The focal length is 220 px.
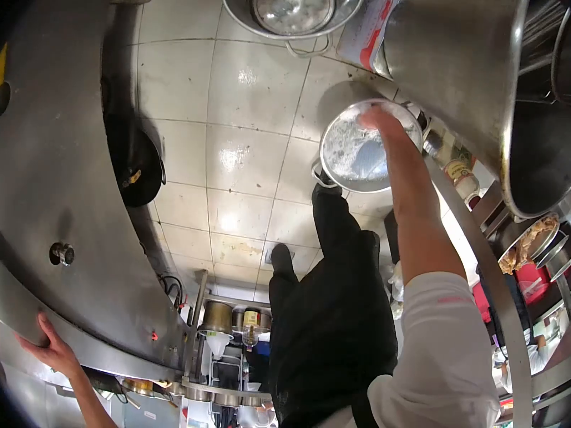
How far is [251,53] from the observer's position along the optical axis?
541mm

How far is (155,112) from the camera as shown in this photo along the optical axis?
0.67 metres

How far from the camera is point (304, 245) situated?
120.0 centimetres

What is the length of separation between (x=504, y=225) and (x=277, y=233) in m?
0.97

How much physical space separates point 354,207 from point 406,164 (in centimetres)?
70.7

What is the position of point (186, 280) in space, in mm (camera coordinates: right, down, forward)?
(-789, 529, 1575)

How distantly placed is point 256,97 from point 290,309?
674 mm

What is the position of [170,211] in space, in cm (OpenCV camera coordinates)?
(-59.9, -0.9, 104.2)

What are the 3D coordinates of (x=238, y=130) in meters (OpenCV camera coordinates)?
(-0.169, -0.294, 0.734)

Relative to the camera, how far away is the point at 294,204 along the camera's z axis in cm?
99.0

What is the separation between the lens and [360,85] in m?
0.59

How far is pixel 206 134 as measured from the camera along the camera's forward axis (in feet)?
2.44

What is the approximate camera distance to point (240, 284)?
5.246 feet

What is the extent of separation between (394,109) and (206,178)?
0.75 meters

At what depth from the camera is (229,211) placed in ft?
3.35

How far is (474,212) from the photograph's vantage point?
0.30m

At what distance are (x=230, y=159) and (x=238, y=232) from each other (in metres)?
0.44

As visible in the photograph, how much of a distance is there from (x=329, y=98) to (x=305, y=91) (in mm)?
80
